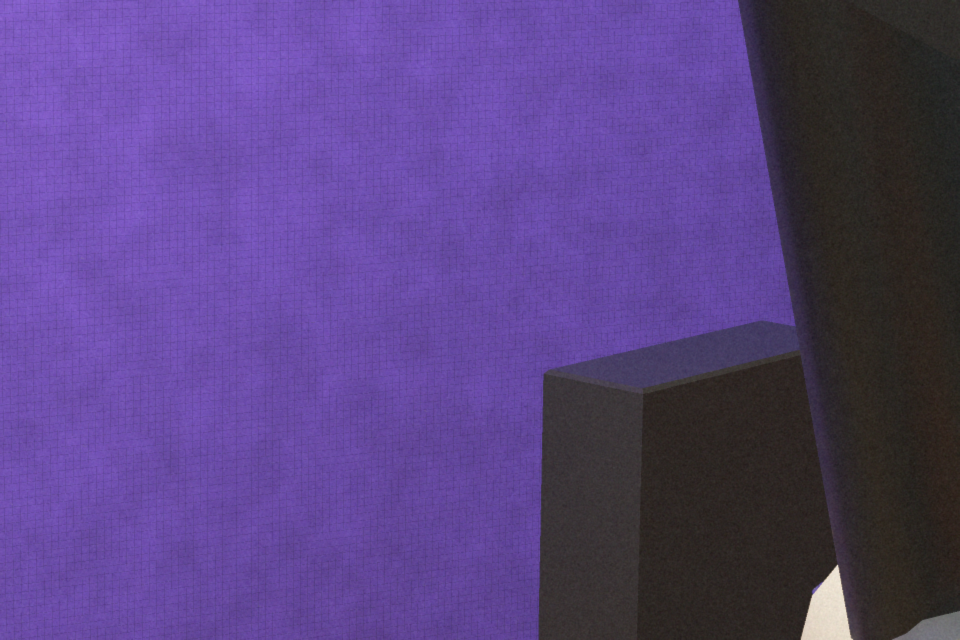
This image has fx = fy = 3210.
the spot at 484,75 or the spot at 813,100 in front: spot at 813,100
camera-to-spot at 324,318 distance (m): 3.51
depth to the spot at 741,72 (m): 3.69
camera-to-spot at 643,367 distance (m): 2.90
the spot at 312,359 camera distance (m): 3.51
